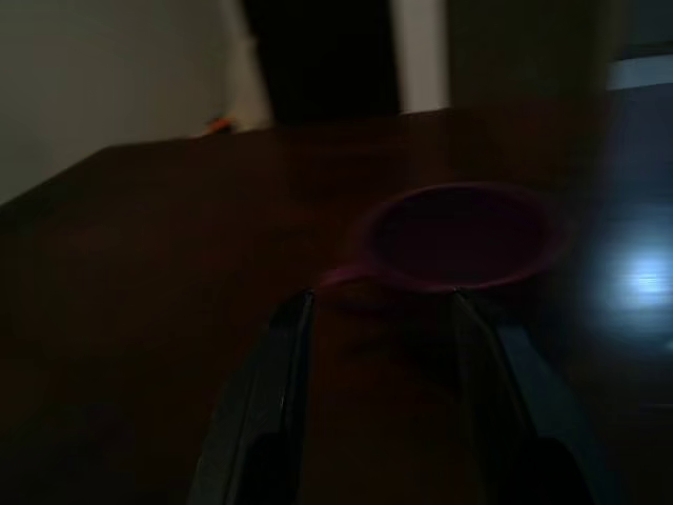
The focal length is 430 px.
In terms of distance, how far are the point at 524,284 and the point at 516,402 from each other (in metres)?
0.130

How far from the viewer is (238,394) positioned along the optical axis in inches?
2.87

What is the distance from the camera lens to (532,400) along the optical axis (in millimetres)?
70

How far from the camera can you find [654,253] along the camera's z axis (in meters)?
0.256

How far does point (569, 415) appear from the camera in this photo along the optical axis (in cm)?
7.0

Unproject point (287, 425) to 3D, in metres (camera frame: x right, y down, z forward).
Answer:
(-0.008, 0.028, 0.068)

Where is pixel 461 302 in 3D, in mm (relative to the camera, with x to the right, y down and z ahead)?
(30, 13, 100)

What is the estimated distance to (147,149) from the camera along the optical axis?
797 mm

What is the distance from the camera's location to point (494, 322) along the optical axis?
87 millimetres

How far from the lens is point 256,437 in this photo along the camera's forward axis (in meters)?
0.065

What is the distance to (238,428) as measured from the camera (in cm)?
6.7

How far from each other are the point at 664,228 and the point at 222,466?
312mm

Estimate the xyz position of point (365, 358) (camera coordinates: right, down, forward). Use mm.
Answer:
(16, 59, 228)

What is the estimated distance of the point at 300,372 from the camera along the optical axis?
7.9 cm
